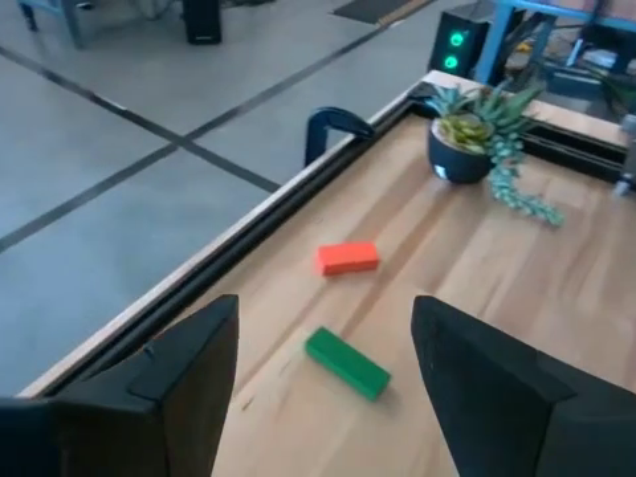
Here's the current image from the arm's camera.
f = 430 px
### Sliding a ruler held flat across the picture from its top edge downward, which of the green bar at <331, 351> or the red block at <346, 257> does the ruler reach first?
the red block

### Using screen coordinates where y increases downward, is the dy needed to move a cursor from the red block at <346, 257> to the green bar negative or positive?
positive

